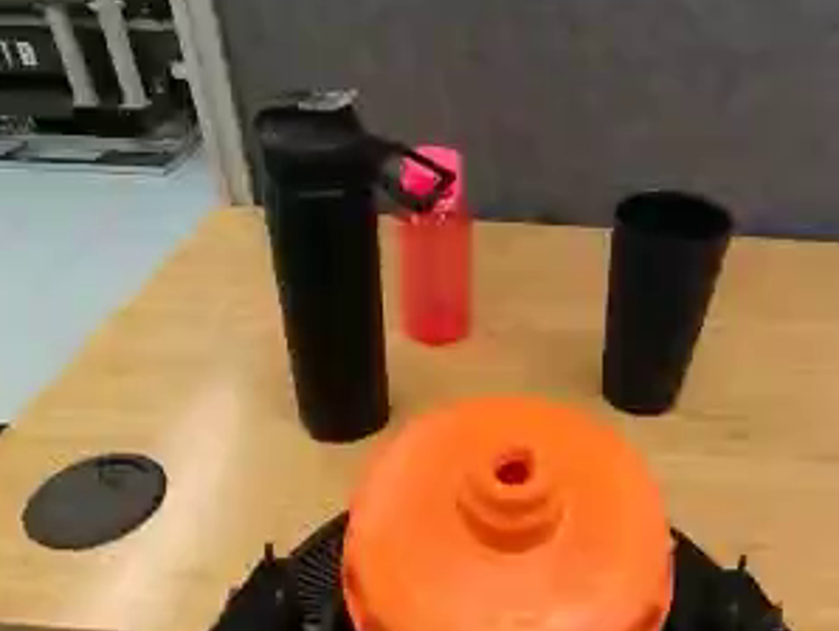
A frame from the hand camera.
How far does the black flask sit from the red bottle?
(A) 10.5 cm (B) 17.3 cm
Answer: B
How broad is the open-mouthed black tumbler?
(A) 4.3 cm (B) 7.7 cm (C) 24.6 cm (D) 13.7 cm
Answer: B
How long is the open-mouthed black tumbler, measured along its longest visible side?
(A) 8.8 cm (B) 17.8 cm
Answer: B
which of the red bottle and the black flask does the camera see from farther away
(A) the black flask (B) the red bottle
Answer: B
